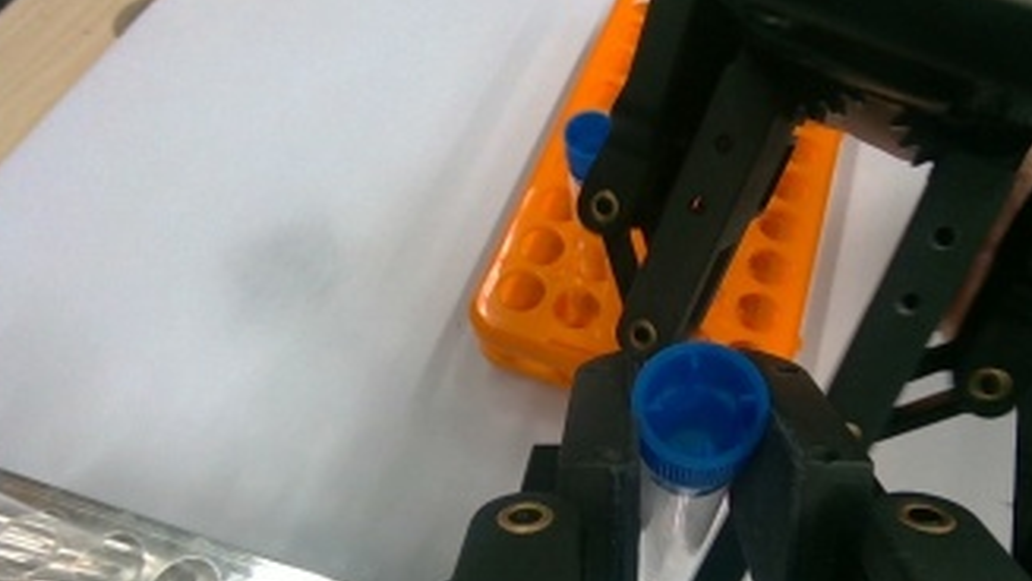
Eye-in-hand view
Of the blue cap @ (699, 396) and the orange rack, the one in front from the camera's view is the blue cap.
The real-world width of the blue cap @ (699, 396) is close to 18 millimeters.
